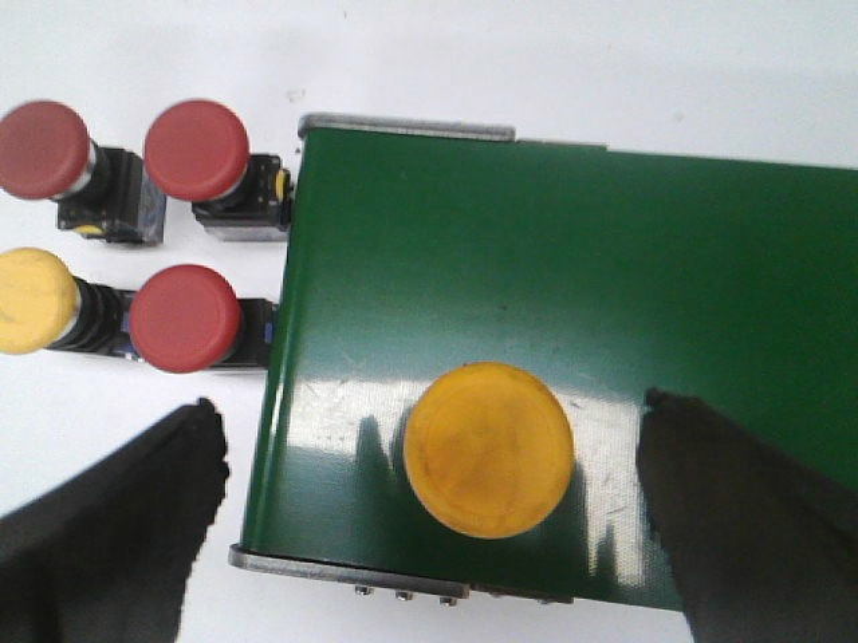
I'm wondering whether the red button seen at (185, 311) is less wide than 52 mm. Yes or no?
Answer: yes
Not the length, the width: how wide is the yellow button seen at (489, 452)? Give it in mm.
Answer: 40
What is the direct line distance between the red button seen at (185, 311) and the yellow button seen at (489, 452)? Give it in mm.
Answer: 125
